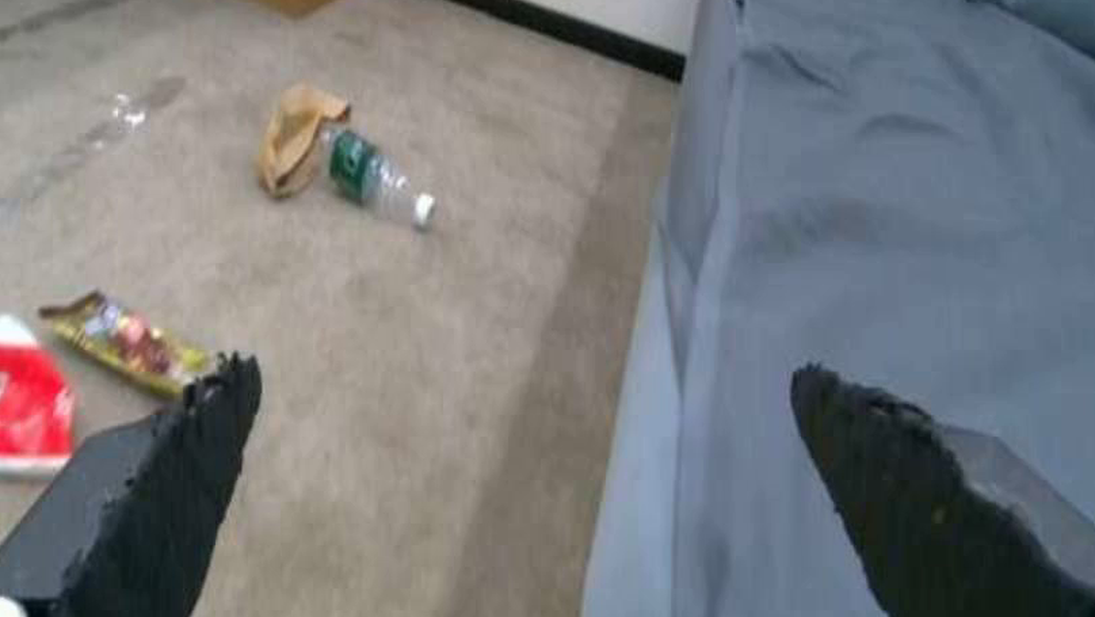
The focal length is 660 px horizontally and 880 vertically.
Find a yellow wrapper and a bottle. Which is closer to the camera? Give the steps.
Yellow wrapper: at (111, 332), depth ≈ 65.4 cm
Bottle: at (365, 176), depth ≈ 89.9 cm
Comparison: 65.4 < 89.9
Answer: yellow wrapper
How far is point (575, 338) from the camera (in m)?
0.823
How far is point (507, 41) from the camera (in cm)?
152.4
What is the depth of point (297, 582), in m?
0.530
